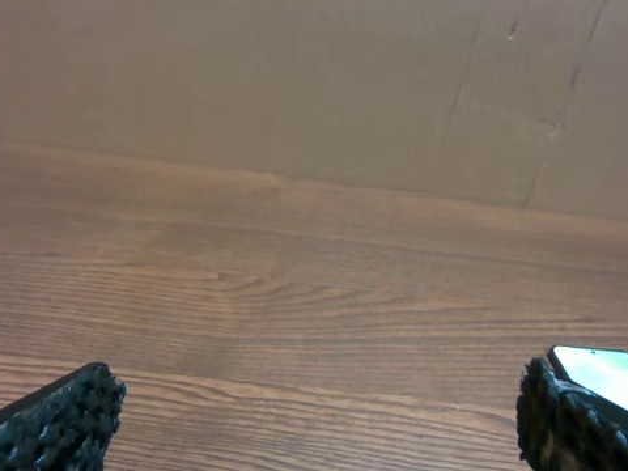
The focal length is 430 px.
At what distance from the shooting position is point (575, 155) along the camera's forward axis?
592 millimetres

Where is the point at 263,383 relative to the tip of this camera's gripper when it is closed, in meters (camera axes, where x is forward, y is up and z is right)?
(0.204, -0.071, -0.037)

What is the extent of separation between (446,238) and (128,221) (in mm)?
367

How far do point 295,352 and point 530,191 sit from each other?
47.2 cm

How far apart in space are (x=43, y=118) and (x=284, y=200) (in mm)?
377

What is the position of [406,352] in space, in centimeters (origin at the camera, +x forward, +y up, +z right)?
(34.1, -9.5, 7.5)

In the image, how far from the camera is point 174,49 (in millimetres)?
559

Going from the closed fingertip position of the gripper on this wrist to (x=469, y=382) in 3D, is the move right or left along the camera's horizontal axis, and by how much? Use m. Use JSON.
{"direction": "right", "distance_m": 0.117}

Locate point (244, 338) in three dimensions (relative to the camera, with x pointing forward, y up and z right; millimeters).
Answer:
(335, -81, -55)

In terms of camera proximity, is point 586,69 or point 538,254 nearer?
point 538,254

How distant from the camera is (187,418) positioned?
270 millimetres

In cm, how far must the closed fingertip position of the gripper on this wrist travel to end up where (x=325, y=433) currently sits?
19.9

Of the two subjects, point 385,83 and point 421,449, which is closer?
point 421,449

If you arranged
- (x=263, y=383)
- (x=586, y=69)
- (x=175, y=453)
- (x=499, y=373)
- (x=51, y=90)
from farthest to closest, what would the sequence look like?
1. (x=51, y=90)
2. (x=586, y=69)
3. (x=499, y=373)
4. (x=263, y=383)
5. (x=175, y=453)

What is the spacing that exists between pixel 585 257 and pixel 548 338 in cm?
19.8

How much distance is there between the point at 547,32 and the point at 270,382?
20.88 inches

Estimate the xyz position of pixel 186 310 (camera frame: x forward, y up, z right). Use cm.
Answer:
(35.5, -6.2, -10.6)

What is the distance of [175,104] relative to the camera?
1.945 ft

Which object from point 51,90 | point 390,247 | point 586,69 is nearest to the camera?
point 390,247

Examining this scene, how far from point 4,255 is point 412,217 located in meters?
0.44

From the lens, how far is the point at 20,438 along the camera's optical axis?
0.223 ft

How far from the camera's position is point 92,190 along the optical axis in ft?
1.71

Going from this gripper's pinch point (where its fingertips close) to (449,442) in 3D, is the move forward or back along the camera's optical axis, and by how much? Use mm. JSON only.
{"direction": "forward", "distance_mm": 179}

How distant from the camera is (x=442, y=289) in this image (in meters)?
0.42

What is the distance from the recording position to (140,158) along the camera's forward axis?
62.0cm

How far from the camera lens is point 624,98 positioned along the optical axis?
21.71 inches
